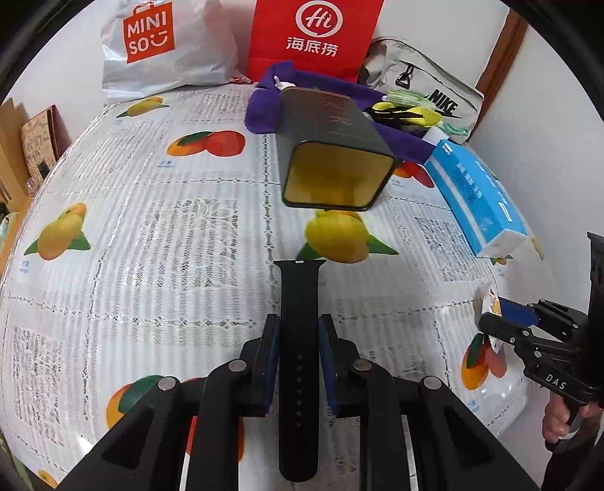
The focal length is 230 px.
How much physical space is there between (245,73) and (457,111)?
481 millimetres

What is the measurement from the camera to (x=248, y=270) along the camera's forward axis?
0.144 metres

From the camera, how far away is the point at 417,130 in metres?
0.279

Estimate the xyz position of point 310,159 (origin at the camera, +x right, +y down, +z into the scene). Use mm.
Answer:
(8, -68, 143)

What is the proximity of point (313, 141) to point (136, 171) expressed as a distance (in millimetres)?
169

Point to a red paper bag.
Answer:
(313, 33)

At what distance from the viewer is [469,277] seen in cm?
18.5

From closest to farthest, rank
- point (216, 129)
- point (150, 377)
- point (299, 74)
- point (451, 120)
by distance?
1. point (150, 377)
2. point (216, 129)
3. point (299, 74)
4. point (451, 120)

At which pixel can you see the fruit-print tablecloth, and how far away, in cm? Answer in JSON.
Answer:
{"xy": [151, 226], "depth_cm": 14.5}

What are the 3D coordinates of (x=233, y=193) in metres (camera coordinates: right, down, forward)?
(-0.052, -0.056, 0.176)

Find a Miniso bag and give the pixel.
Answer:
[162,45]

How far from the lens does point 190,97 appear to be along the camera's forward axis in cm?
26.2

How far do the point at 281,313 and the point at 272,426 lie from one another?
6.4cm

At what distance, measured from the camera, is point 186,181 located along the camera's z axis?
17.3cm

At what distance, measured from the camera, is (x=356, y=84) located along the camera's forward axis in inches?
13.44

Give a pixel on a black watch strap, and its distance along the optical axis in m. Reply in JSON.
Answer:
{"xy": [300, 302], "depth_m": 0.130}

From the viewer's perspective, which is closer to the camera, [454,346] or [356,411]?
[356,411]

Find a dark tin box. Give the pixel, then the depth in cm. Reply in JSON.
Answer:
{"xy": [332, 151], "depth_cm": 13.8}

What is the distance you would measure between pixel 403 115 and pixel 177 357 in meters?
0.366

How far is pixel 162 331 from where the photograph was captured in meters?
0.112

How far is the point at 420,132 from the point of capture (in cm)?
27.9

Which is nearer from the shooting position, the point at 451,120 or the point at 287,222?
the point at 287,222

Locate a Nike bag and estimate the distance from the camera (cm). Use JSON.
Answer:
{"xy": [426, 86], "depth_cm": 33.1}
